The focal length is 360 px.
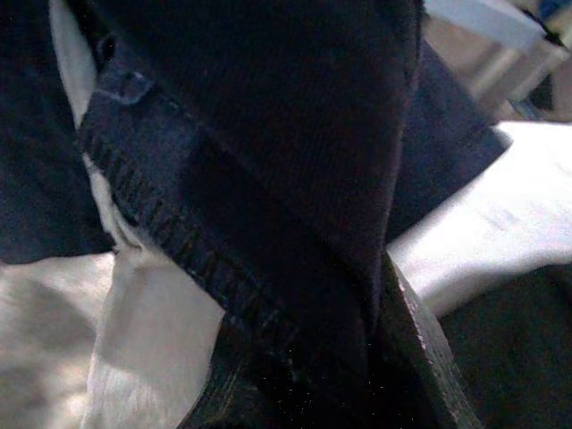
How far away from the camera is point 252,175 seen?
5.8 cm

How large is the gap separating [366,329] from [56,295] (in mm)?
841

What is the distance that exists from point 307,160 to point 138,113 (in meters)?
0.03

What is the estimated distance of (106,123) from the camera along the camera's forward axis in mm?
64

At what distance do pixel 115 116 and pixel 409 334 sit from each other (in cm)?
6.3

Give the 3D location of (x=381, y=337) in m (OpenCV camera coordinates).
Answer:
(0.016, 0.021, 0.062)

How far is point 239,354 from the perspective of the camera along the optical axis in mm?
61

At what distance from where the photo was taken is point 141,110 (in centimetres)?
6.1

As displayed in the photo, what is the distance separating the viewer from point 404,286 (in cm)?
6.7

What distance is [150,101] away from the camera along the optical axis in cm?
6.1

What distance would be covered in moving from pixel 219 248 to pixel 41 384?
0.78m

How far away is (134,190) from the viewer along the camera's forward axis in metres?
0.06

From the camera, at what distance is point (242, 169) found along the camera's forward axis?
5.8 centimetres

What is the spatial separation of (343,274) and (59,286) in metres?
0.85

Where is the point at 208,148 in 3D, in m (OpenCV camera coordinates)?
(-0.013, -0.010, 0.058)

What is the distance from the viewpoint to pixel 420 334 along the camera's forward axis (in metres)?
0.06

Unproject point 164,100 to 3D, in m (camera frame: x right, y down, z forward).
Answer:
(-0.021, -0.019, 0.060)
